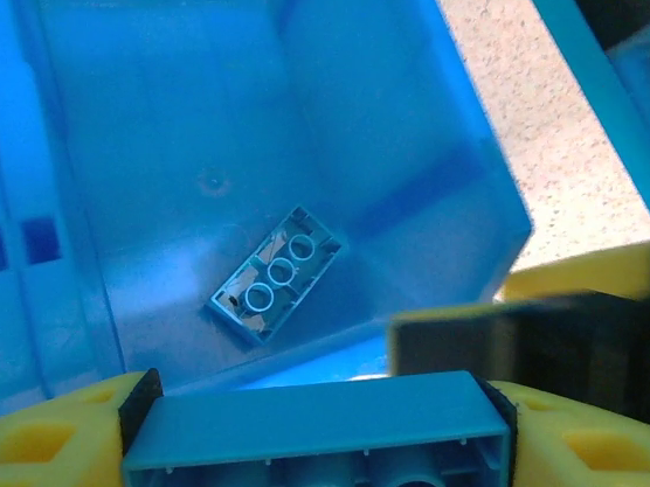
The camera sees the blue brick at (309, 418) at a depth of 77 mm.
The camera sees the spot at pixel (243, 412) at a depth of 79 mm.
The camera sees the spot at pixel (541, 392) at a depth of 83 mm.
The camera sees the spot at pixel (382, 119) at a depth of 208 mm.
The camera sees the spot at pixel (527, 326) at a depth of 100 mm.
